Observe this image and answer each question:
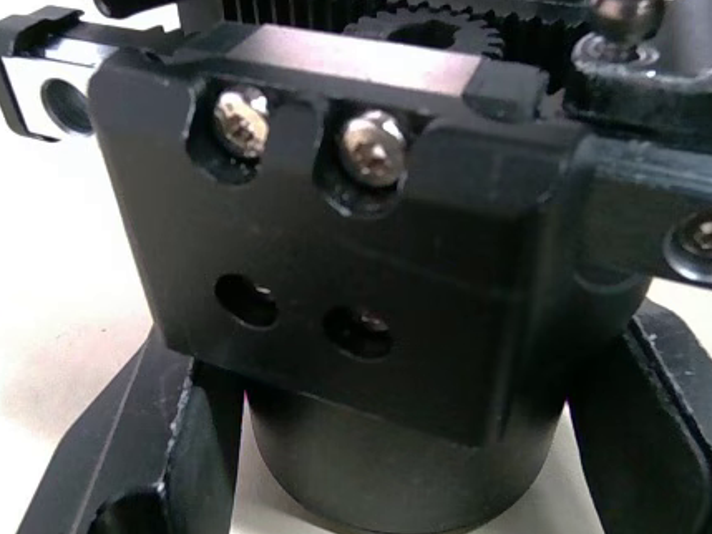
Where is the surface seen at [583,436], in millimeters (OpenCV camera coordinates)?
(27, 20, 78)

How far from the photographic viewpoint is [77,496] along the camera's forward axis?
5.8cm

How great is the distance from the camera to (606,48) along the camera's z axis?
53mm

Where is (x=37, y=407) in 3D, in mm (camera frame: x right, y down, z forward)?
(-50, 22, 102)

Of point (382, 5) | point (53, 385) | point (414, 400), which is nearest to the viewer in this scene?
point (414, 400)

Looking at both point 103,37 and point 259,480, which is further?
point 259,480

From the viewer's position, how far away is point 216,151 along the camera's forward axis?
5.2 cm

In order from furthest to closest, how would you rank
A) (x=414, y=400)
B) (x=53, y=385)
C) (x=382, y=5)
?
(x=53, y=385)
(x=382, y=5)
(x=414, y=400)

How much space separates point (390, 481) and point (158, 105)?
0.156ft

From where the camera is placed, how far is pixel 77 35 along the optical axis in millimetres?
66

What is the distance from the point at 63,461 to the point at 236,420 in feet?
0.072

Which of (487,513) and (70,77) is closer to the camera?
(70,77)

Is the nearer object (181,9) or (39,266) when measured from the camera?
(181,9)

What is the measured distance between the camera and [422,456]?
0.070 meters

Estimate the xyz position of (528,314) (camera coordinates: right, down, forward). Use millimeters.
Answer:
(14, 4, 51)

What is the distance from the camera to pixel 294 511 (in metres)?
0.091

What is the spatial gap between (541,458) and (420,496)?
0.061 ft

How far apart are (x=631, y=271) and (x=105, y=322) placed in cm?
9.1

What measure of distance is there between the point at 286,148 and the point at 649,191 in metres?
0.028

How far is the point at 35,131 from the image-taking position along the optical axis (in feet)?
0.226

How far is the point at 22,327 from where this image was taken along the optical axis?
0.374 ft

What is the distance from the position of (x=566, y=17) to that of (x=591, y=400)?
43mm

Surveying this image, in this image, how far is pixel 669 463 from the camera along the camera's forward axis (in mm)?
63
